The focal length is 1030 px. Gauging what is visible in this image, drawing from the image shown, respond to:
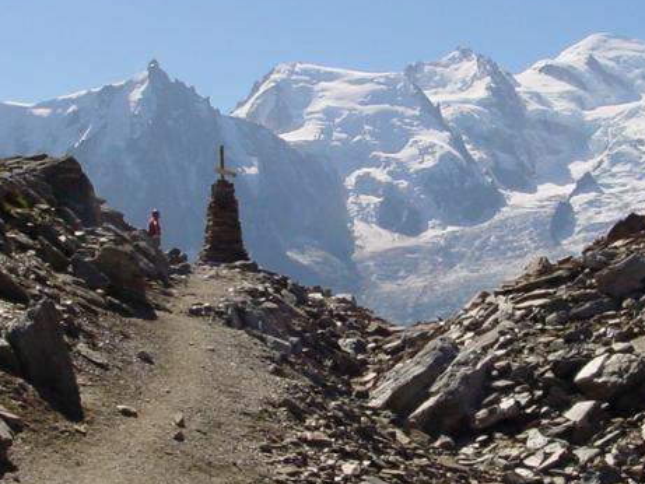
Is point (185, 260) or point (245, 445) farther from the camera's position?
point (185, 260)

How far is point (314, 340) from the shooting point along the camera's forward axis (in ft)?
154

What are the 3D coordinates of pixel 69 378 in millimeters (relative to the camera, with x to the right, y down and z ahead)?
(-6025, 3246, 25072)

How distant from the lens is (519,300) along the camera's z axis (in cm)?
3855

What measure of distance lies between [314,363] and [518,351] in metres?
11.4

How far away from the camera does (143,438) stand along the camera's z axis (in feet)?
78.6

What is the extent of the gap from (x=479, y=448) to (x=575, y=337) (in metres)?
5.64

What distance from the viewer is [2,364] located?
2422cm

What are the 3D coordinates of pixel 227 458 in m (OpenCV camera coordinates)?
(-2.12, 4.85, 23.45)

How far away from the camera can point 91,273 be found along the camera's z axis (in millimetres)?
39546

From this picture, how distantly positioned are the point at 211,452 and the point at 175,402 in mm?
4627

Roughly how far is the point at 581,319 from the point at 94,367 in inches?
632

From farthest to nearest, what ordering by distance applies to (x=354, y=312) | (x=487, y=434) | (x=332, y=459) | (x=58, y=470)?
(x=354, y=312)
(x=487, y=434)
(x=332, y=459)
(x=58, y=470)

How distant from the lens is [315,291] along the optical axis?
63.8 meters

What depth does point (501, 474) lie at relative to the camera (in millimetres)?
26682

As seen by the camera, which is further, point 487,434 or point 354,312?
point 354,312

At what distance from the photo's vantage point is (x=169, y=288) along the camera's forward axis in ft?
159

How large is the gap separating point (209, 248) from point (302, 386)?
3683 centimetres

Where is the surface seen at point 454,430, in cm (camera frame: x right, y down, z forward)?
(407, 581, 3178)

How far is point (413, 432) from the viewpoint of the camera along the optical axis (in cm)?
3180

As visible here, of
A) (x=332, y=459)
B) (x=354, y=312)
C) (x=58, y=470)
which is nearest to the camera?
(x=58, y=470)

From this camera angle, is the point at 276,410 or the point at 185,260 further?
the point at 185,260

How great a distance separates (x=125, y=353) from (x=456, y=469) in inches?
433
